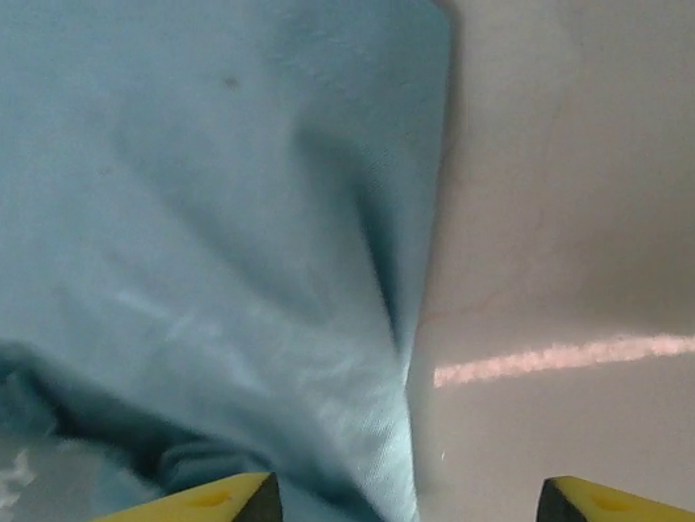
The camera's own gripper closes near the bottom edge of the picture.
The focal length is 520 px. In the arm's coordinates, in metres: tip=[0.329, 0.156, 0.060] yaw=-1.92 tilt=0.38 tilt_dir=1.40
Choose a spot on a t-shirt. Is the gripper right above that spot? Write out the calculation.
T-shirt: pixel (210, 236)
Where the gripper would land: (472, 369)
Gap right in the image ≈ -0.066 m
Gap up in the image ≈ 0.029 m
Image right, in the arm's axes = (cos(yaw), sin(yaw)) = (cos(-1.92), sin(-1.92)) = (-0.342, -0.940)
Image up, in the arm's axes = (-sin(yaw), cos(yaw)) = (0.940, -0.342)
Move = gap right × image right + gap up × image up = -0.066 × (-0.342, -0.940) + 0.029 × (0.940, -0.342) = (0.050, 0.052) m
Goal = tip + move = (0.329, 0.156) + (0.050, 0.052) = (0.379, 0.208) m
Length of the move = √(0.050² + 0.052²) = 0.072 m
Lined up (within 0.02 m)? 0.072 ≥ 0.02, so no
